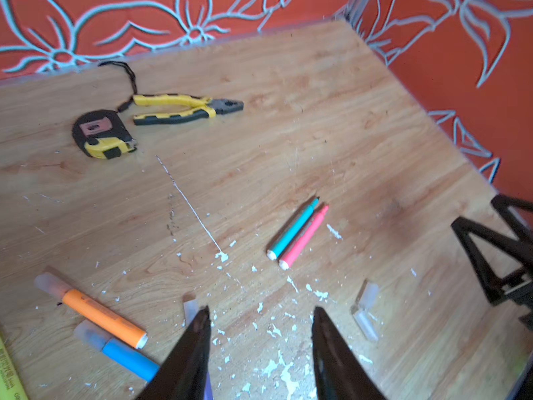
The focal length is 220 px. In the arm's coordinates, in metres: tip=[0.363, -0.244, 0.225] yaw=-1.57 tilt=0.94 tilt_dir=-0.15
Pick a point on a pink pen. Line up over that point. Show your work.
Pink pen: pixel (292, 253)
Going straight down, the gripper lands at: (220, 315)
Error right in the image ≈ 0.094 m
Error up in the image ≈ 0.072 m
Image right, in the arm's axes = (cos(yaw), sin(yaw)) = (cos(-1.57), sin(-1.57)) = (0.001, -1.000)
Image up, in the arm's axes = (-sin(yaw), cos(yaw)) = (1.000, 0.001)
Move = error right * image right + error up * image up = 0.094 * (0.001, -1.000) + 0.072 * (1.000, 0.001) = (0.072, -0.094) m
Goal = tip + move = (0.363, -0.244) + (0.072, -0.094) = (0.435, -0.338) m
Length of the move = sqrt(0.072^2 + (-0.094)^2) = 0.118 m
Lined up before the move (within 0.02 m)? 0.118 >= 0.02, so no
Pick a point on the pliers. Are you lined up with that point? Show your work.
Pliers: pixel (206, 107)
Going straight down, the gripper lands at: (220, 315)
Error right in the image ≈ -0.044 m
Error up in the image ≈ 0.287 m
Image right, in the arm's axes = (cos(yaw), sin(yaw)) = (cos(-1.57), sin(-1.57)) = (0.001, -1.000)
Image up, in the arm's axes = (-sin(yaw), cos(yaw)) = (1.000, 0.001)
Move = error right * image right + error up * image up = -0.044 * (0.001, -1.000) + 0.287 * (1.000, 0.001) = (0.287, 0.044) m
Goal = tip + move = (0.363, -0.244) + (0.287, 0.044) = (0.650, -0.200) m
Length of the move = sqrt(0.287^2 + 0.044^2) = 0.290 m
Lined up (within 0.02 m)? 0.290 >= 0.02, so no
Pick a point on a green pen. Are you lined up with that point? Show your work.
Green pen: pixel (290, 232)
Going straight down, the gripper lands at: (220, 315)
Error right in the image ≈ 0.092 m
Error up in the image ≈ 0.099 m
Image right, in the arm's axes = (cos(yaw), sin(yaw)) = (cos(-1.57), sin(-1.57)) = (0.001, -1.000)
Image up, in the arm's axes = (-sin(yaw), cos(yaw)) = (1.000, 0.001)
Move = error right * image right + error up * image up = 0.092 * (0.001, -1.000) + 0.099 * (1.000, 0.001) = (0.099, -0.092) m
Goal = tip + move = (0.363, -0.244) + (0.099, -0.092) = (0.462, -0.336) m
Length of the move = sqrt(0.099^2 + (-0.092)^2) = 0.135 m
Lined up (within 0.02 m)? 0.135 >= 0.02, so no
